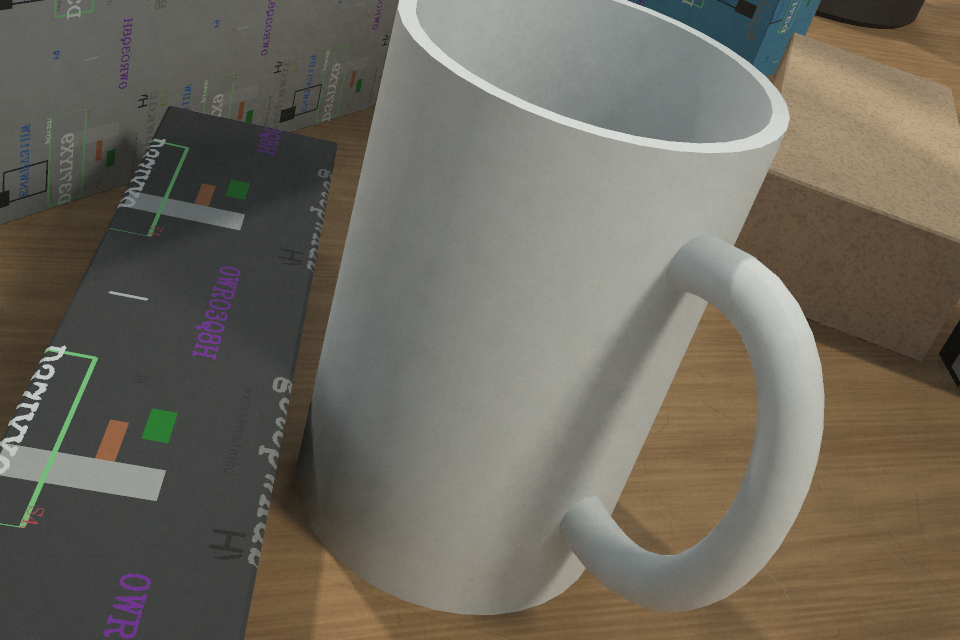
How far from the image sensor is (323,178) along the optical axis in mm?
277

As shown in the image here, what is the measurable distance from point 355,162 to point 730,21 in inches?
9.22

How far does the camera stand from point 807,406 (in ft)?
0.539

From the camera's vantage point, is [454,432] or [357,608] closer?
[454,432]

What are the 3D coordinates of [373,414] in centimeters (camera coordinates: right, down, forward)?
(-2.0, 1.7, 20.2)

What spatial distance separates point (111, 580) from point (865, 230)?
0.822 feet

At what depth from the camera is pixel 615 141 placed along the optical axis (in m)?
0.161

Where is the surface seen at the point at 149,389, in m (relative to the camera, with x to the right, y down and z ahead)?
(-0.060, 0.013, 0.199)

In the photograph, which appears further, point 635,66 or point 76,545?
point 635,66

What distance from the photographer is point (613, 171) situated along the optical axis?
6.45 inches

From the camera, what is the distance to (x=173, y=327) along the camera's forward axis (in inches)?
8.46

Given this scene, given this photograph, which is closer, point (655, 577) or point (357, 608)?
point (655, 577)

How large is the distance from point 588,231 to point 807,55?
307 millimetres

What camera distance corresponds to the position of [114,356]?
0.668 ft

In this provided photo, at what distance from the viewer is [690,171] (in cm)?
16.7

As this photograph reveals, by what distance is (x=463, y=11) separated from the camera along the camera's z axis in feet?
0.684

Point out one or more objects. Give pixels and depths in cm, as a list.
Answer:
- box (862, 198): 33.4 cm

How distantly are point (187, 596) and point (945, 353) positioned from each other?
0.890 feet
